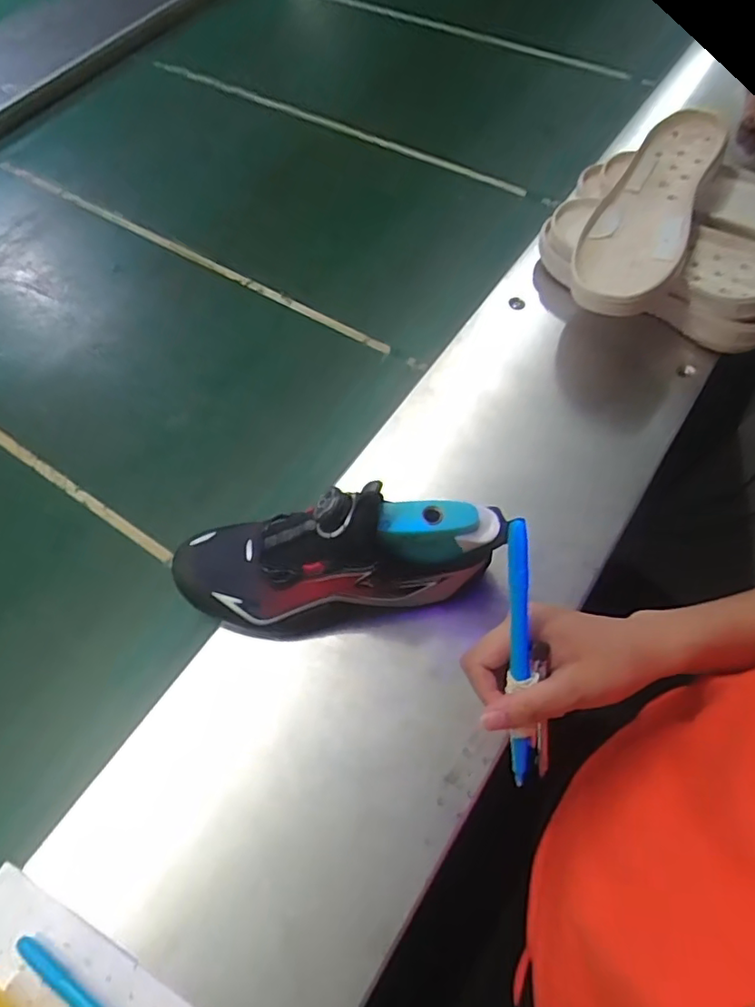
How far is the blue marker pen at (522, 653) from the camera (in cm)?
33.8
